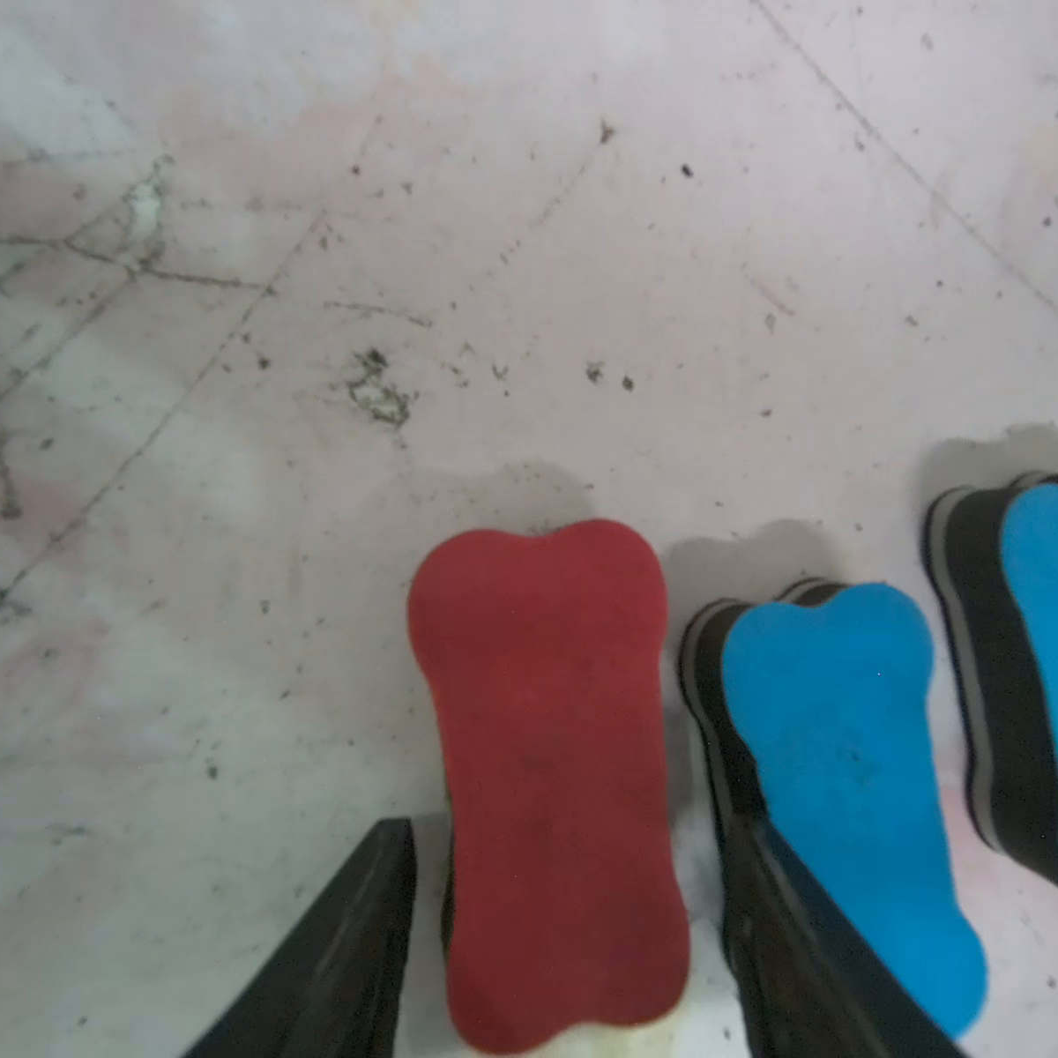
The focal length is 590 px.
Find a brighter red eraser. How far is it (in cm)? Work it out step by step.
Position in the image: (537, 614)
Edge pixels: (450, 796), (665, 773)
Apparent span = sqrt((665 - 450)^2 + (796 - 773)^2) = 216 px
Physical span: about 3.2 cm
Distance from the camera = focal length * physical span / apparent span = 590 * 3.2 / 216 = 8.7 cm
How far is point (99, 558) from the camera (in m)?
0.09
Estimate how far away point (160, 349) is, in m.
0.10
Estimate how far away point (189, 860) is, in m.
0.09
